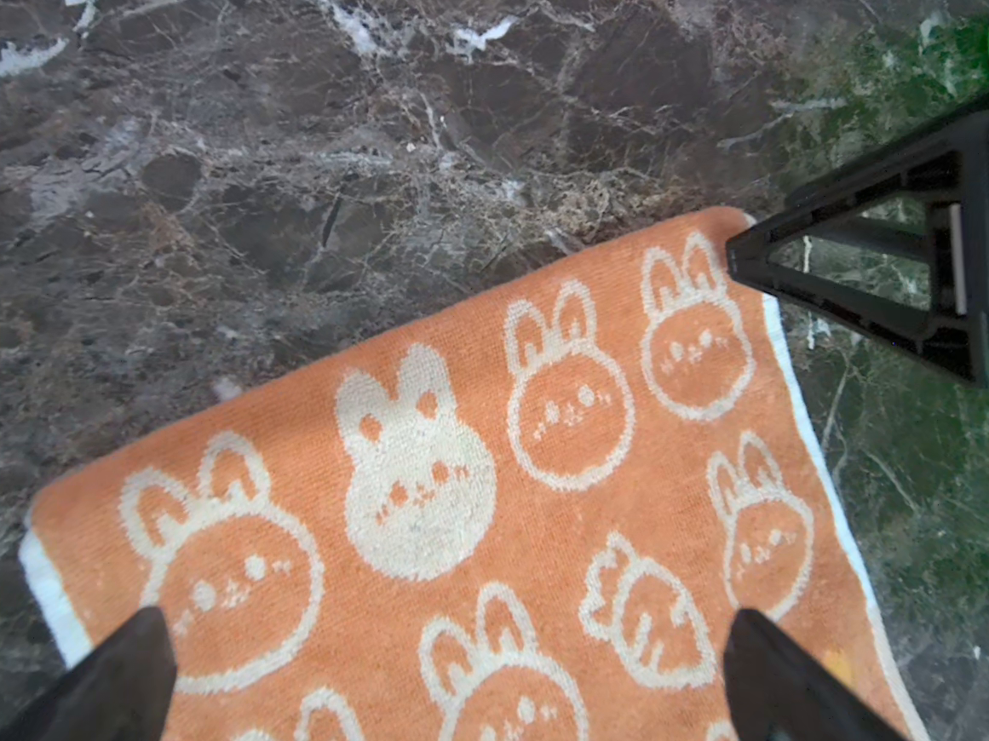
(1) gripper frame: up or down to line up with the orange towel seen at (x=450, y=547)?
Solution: down
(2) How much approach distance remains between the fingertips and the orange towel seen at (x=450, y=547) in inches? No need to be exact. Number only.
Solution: 3
